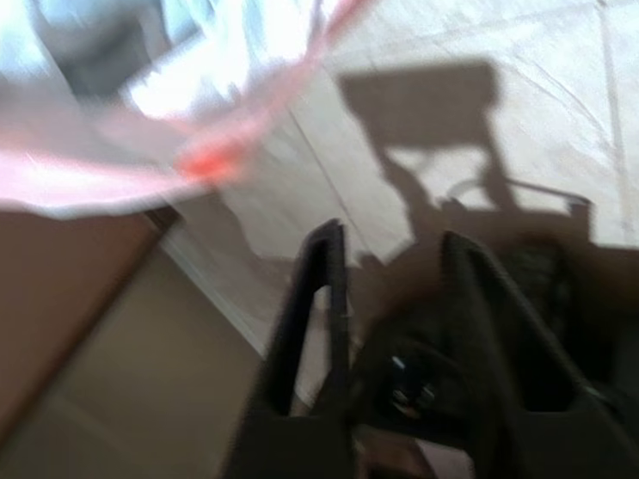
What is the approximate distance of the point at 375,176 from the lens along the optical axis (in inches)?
23.80

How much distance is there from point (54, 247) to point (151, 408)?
0.359m

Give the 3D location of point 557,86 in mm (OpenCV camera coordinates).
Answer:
(193, -123, 442)

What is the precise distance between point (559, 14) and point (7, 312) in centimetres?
64.4

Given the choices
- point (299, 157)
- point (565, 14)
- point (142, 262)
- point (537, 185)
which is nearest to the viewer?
point (565, 14)

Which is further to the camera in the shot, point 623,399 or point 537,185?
point 537,185

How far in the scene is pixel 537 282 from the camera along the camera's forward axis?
0.506m

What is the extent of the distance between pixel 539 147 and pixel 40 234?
1.897ft

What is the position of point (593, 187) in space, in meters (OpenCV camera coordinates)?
(0.251, -0.048, 0.495)

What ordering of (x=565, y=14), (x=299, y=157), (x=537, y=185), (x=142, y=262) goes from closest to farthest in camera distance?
(x=565, y=14), (x=537, y=185), (x=299, y=157), (x=142, y=262)

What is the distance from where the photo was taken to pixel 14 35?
9.09 inches

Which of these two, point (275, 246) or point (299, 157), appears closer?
point (299, 157)

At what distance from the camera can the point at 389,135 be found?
556mm

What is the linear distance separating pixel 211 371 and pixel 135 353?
0.154m

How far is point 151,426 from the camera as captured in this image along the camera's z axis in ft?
3.075

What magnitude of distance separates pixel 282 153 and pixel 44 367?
1.261ft

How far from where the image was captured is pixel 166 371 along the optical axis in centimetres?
95.1

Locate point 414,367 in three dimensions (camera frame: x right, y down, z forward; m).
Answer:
(0.080, 0.108, 0.458)

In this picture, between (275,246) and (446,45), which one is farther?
(275,246)

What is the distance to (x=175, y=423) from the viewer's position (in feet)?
3.158

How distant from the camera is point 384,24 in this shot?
47.2 cm

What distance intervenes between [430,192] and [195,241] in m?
0.430

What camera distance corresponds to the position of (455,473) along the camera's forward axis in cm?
48.6
